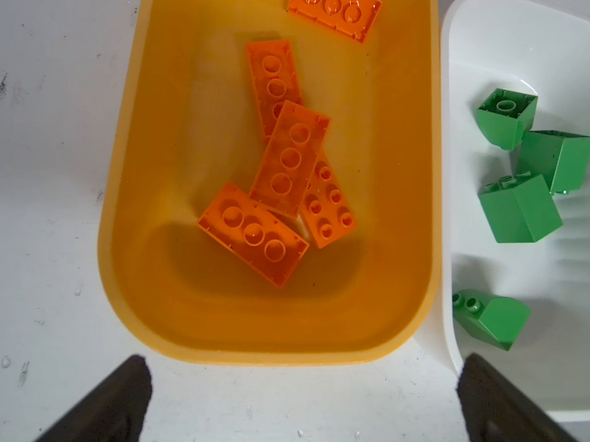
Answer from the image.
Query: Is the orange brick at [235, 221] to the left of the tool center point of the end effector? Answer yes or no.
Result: Yes
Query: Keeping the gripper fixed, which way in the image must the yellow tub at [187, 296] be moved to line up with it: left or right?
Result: Right
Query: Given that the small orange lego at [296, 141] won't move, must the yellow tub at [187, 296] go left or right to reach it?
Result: Right
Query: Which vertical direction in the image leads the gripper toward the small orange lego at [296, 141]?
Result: Up
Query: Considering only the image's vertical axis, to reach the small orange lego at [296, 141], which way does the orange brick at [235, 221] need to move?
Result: Up
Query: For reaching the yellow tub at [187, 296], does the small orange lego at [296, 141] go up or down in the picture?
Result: Down
